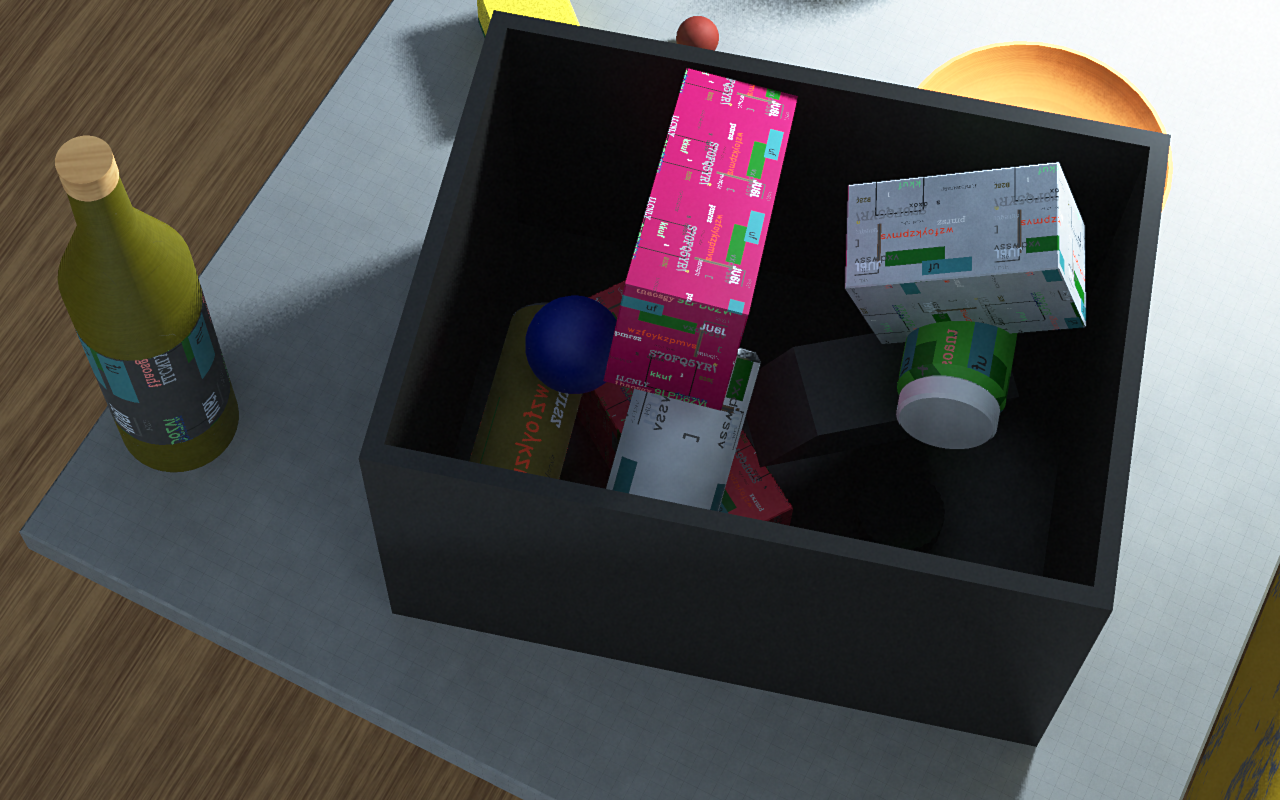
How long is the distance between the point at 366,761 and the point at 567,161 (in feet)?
2.625

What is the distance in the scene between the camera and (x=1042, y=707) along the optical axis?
127.8 centimetres

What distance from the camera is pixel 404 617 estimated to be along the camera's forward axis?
1366 millimetres

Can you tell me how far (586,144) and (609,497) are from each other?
311 mm

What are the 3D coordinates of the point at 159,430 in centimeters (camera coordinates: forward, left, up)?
(135.5, 29.3, -1.9)

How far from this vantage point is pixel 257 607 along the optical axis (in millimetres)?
1367

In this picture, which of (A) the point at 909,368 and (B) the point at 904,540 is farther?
(B) the point at 904,540

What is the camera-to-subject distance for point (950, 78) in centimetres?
152.3

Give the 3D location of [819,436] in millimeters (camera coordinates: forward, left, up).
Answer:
(1270, -103, -21)

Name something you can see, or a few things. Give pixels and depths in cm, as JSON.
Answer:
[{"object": "ball", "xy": [698, 33], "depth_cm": 153.7}, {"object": "box", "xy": [967, 251], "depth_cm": 120.7}]

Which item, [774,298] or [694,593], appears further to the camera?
[774,298]

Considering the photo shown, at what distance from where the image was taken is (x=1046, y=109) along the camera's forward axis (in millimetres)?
1538

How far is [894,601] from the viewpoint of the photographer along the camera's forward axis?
3.899 feet

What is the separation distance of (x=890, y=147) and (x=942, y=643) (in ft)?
0.993

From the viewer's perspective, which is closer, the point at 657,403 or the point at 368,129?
the point at 657,403

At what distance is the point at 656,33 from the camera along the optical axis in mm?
1571

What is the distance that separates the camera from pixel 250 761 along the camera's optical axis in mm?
2018

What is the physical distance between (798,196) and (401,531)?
1.119 feet
